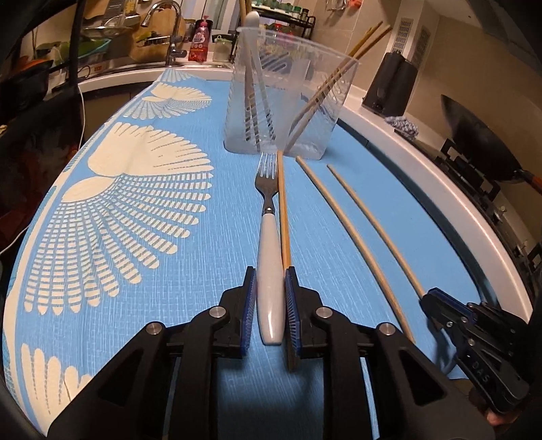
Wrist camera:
Q1. is the fork seen at <269, 257> closer than 8 centimeters to the camera
A1. no

Q2. Work out how far the fork seen at <269, 257> is from point <138, 115>.
A2. About 31.1 centimeters apart.

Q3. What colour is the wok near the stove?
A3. The wok is black.

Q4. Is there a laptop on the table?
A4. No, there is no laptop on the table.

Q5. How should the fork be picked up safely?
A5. Grip it by its handle and keep the pointed tines away from people and other objects.

